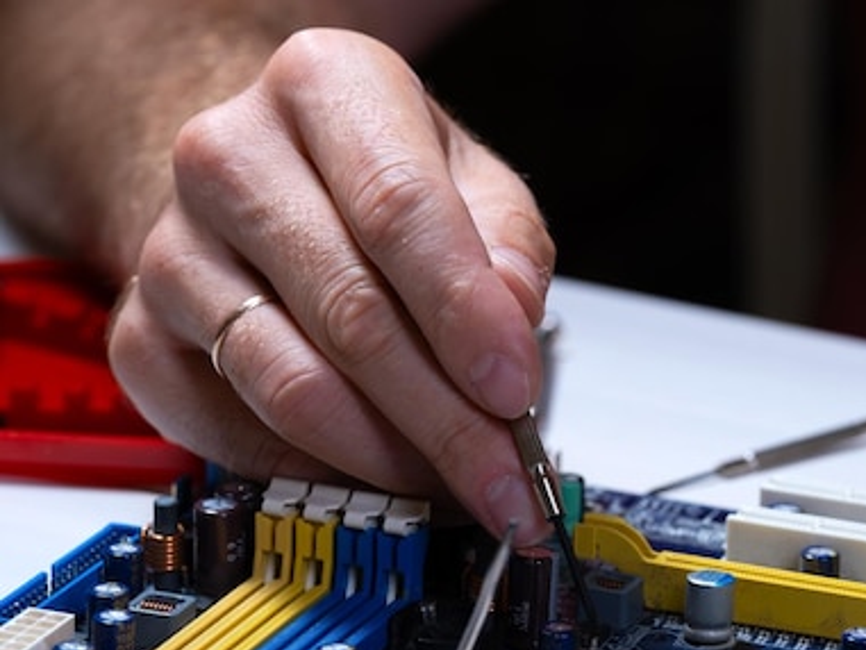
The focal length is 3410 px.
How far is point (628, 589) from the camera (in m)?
0.608
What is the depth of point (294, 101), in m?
0.642
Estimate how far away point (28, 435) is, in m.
0.678
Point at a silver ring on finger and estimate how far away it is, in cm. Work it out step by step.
Pixel: (228, 328)
Edges: (212, 369), (255, 294)
Size in the image = √((255 - 212)² + (369 - 294)²) = 86 px
Actual size ≈ 1.6 cm
Distance = focal length · actual size / size in the image = 3410 · 1.6 / 86 = 63.4 cm
